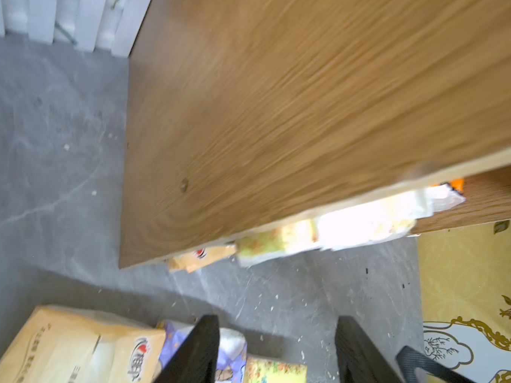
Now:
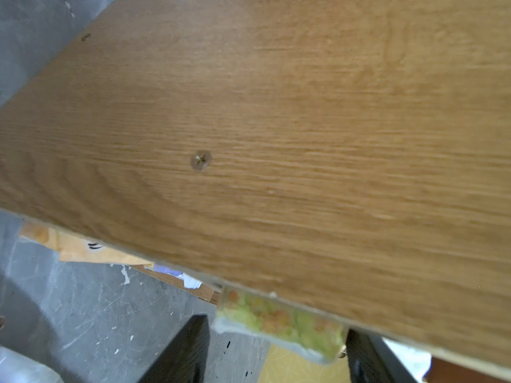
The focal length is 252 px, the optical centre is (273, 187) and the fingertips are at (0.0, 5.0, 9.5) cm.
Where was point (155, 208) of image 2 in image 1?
[179, 225]
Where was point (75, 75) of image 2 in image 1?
[133, 172]
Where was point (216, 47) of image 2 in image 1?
[168, 105]
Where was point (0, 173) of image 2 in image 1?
[134, 247]
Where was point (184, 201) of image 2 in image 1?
[186, 213]
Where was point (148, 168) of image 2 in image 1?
[170, 206]
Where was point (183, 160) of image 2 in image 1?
[179, 190]
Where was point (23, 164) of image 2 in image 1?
[138, 237]
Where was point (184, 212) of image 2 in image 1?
[188, 218]
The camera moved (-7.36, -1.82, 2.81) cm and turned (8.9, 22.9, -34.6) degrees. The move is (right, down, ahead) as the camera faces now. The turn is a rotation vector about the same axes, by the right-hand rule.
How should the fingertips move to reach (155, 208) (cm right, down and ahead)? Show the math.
Same point in image 1: (179, 225)
Lens distortion: small
Corrected for the turn = (179, 225) rotated by (-8.9, -22.9, 34.6) degrees = (17, 165)
Shift in x = 17 - 155 = -138 px
Pixels from centre = 17 - 273 = -256 px
Depth = (focal length * move right - pixels from centre * move ahead) / shift = (252 * (-7.36) - (-256) * 2.81) / (-138) = (-1854.72 - (-719.36)) / (-138) = -1135.36 / (-138) = 8.2 cm
Right of the camera = (x - centre x) * depth / focal length = (155 - 273) * 8.2 / 252 = -3.8 cm
Down from the camera = (y - centre y) * depth / focal length = (208 - 187) * 8.2 / 252 = 0.7 cm
From the fingertips = (right, down, depth) - fingertips = (-3.8, 0.7, 8.2) - (0.0, 5.0, 9.5) = (-3.8, -4.3, -1.3) cm
Between the fingers? no
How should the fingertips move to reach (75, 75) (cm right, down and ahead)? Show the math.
Same point in image 1: (133, 172)
Lens distortion: small
Corrected for the turn = (133, 172) rotated by (-8.9, -22.9, 34.6) degrees = (6, 71)
Shift in x = 6 - 75 = -69 px
Pixels from centre = 6 - 273 = -267 px
Depth = (focal length * move right - pixels from centre * move ahead) / shift = (252 * (-7.36) - (-267) * 2.81) / (-69) = (-1854.72 - (-750.27)) / (-69) = -1104.45 / (-69) = 16.0 cm
Right of the camera ≈ -12.6 cm
Down from the camera ≈ -6.6 cm
From the fingertips = (right, down, depth) - fingertips = (-12.6, -6.6, 16.0) - (0.0, 5.0, 9.5) = (-12.6, -11.6, 6.5) cm
Between the fingers? no
